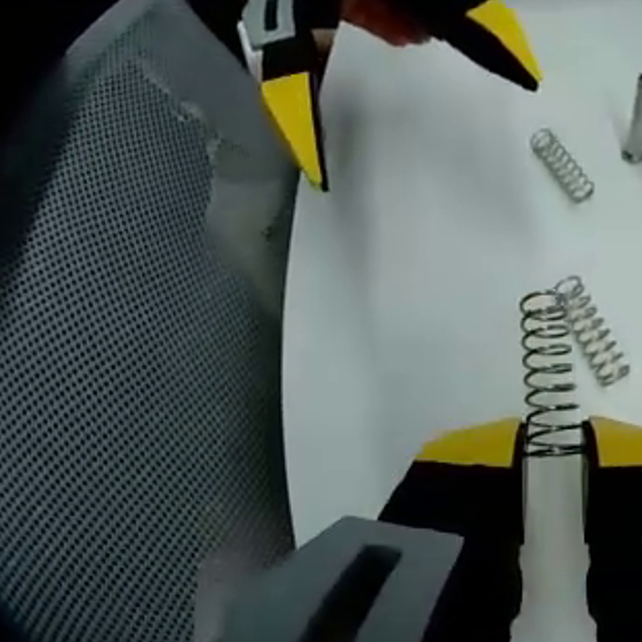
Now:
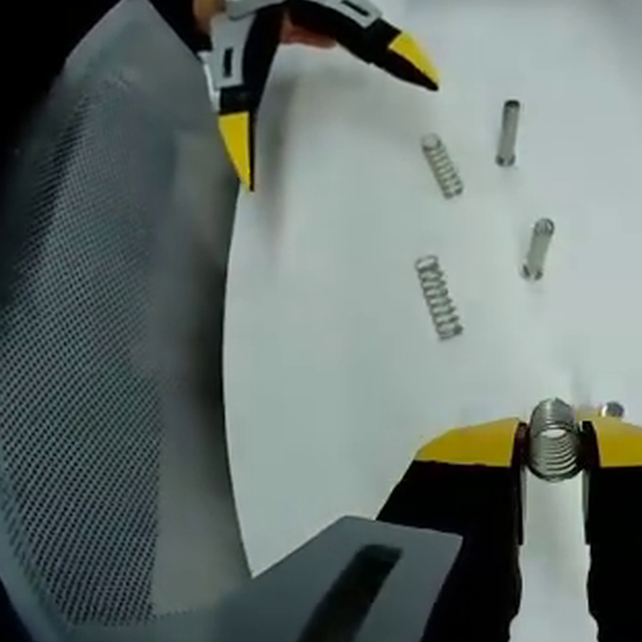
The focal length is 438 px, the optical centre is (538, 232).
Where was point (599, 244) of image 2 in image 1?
out of view
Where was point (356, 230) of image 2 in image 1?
[461, 251]
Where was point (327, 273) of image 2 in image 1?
[428, 309]
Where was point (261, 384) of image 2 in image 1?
[347, 464]
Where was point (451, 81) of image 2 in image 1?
[545, 77]
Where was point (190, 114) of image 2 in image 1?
[231, 128]
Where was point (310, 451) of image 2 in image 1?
hidden
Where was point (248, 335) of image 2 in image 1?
[323, 398]
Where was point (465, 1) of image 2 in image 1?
[536, 0]
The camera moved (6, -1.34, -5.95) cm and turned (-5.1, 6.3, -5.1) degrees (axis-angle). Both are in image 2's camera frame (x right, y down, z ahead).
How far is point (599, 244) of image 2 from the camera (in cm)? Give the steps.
In image 1: out of view, so can't triangulate
Depth ~ 30.2 cm
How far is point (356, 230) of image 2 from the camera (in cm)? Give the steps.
In image 1: (461, 251)
Lens distortion: too large to triangulate
Depth ~ 28.4 cm
